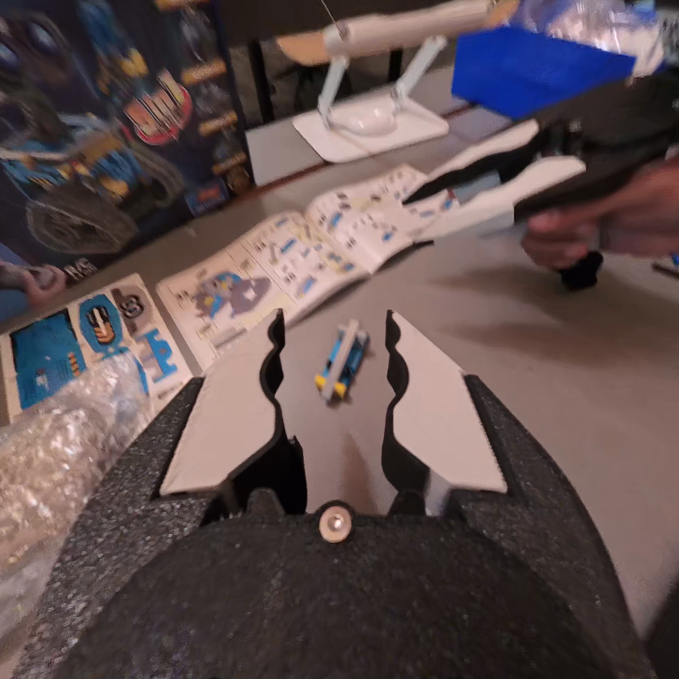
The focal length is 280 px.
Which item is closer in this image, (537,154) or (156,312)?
(537,154)

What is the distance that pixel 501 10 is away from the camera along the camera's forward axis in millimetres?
353

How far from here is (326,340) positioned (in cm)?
26.0

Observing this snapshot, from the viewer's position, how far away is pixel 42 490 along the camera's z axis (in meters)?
0.158

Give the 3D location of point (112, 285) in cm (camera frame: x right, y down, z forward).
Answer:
(-24.1, -5.7, 30.2)

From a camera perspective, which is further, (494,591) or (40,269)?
(40,269)

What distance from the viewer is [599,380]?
23.2 cm

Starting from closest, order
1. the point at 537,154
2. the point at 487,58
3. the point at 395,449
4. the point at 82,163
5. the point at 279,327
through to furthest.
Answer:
the point at 395,449
the point at 279,327
the point at 537,154
the point at 82,163
the point at 487,58

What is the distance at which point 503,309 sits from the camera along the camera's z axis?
272 mm

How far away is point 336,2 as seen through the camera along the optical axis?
11.46 inches

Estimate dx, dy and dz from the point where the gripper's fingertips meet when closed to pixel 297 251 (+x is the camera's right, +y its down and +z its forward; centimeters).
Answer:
(-4.4, -7.7, 14.5)

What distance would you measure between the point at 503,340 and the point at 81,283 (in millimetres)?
429

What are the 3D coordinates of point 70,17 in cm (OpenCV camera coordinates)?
(-18.5, -22.1, 19.5)

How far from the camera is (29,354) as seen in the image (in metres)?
0.259

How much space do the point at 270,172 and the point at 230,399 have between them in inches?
16.70

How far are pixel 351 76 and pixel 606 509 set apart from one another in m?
3.145

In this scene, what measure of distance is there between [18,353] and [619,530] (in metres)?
0.487

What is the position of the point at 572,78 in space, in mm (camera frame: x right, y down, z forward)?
(316, -353, 386)

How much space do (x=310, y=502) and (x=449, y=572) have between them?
0.548ft

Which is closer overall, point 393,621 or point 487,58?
point 393,621

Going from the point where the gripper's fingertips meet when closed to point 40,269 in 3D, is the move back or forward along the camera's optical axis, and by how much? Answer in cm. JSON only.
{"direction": "forward", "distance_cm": 12.1}

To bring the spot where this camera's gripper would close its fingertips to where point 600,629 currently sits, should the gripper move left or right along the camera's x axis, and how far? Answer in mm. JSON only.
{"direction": "right", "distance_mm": 39}

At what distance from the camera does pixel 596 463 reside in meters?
0.199

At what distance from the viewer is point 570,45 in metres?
0.370

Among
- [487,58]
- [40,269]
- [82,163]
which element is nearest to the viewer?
[82,163]

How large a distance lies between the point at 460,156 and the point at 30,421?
35.1 cm

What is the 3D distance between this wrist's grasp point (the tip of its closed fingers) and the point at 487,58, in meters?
0.583
